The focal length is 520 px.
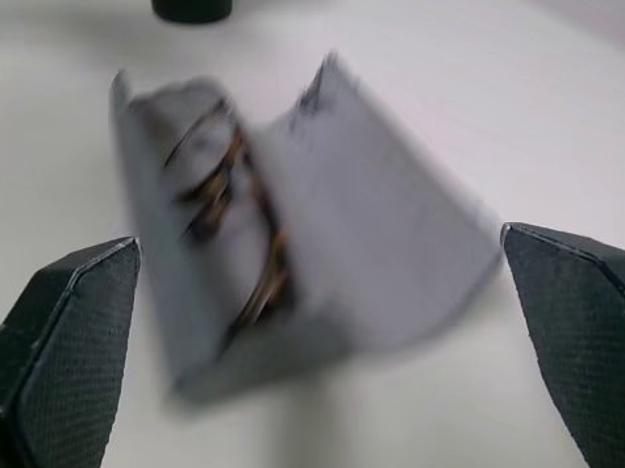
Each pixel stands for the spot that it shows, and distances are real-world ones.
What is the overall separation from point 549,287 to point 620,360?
0.019 m

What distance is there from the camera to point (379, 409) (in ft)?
0.543

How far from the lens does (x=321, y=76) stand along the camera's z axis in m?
0.262

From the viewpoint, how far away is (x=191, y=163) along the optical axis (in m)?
0.208

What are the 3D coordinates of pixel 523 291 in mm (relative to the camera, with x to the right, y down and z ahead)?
(38, 10, 98)

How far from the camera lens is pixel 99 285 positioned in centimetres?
7.7

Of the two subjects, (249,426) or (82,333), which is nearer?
(82,333)

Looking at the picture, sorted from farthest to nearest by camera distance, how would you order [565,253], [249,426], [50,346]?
[249,426], [565,253], [50,346]

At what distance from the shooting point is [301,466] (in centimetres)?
15.2

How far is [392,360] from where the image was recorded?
0.179 meters

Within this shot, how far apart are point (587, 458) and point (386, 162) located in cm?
16.8

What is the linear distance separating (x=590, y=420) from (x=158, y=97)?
21.2 cm

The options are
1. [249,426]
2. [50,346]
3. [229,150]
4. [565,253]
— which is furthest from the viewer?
[229,150]

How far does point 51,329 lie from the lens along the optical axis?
0.062 meters

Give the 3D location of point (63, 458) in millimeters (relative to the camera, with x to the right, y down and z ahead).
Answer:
(-31, 28, 64)

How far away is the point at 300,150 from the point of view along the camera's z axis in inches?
9.85

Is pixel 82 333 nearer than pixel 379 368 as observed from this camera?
Yes

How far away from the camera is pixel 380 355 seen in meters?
0.180

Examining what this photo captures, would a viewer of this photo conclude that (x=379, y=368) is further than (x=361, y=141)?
No

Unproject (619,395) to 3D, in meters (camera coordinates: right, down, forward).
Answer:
(0.040, 0.021, 0.073)

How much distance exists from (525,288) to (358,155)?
0.492 feet

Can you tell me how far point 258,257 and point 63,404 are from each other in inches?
4.72

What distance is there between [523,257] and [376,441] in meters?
0.085
